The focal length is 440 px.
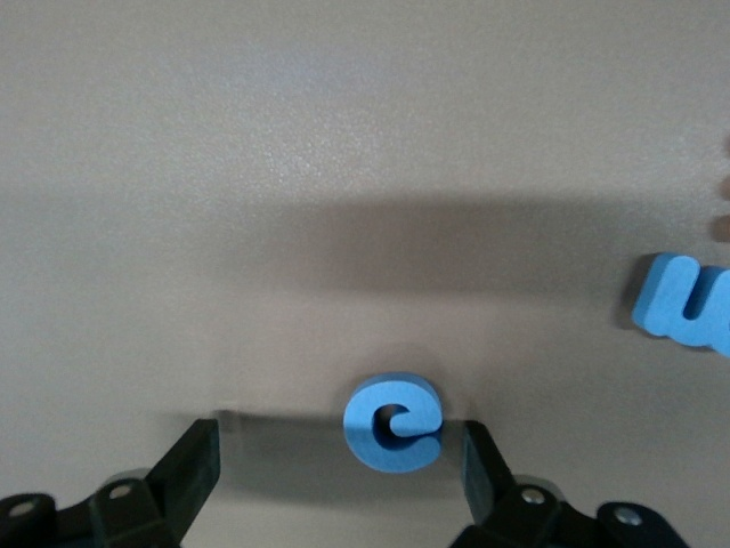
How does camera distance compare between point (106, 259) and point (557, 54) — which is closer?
point (557, 54)

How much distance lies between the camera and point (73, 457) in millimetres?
159

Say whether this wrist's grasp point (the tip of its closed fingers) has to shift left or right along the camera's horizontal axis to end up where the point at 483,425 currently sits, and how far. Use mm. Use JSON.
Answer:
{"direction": "right", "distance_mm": 48}

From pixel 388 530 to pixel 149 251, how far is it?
125mm

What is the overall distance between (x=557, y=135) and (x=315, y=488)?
0.14 metres

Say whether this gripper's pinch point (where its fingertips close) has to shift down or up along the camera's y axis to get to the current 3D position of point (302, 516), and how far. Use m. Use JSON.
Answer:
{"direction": "down", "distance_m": 0.022}

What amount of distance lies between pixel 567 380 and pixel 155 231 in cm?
14.0

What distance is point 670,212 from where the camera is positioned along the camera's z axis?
0.13m

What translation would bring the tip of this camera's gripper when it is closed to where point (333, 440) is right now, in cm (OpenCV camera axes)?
(-0.2, -0.7, -1.4)

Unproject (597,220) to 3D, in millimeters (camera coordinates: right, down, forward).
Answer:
(68, -17, 131)

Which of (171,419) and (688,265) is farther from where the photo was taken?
(171,419)

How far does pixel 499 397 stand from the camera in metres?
0.14

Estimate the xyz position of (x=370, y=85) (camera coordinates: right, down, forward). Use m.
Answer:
(0.000, -0.057, 0.129)

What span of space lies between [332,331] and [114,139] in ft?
0.30

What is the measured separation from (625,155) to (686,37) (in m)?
0.03

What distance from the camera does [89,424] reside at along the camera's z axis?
15.6 cm

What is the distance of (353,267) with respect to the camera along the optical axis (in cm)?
13.9

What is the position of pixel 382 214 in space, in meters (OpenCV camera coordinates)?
(0.004, -0.020, 0.136)

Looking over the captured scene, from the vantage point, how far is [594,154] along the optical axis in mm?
128

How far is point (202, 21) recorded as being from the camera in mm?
130

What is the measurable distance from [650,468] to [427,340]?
84mm

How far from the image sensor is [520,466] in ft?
0.48

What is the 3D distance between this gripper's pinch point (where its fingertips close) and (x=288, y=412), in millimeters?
28

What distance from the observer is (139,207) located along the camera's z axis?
141mm
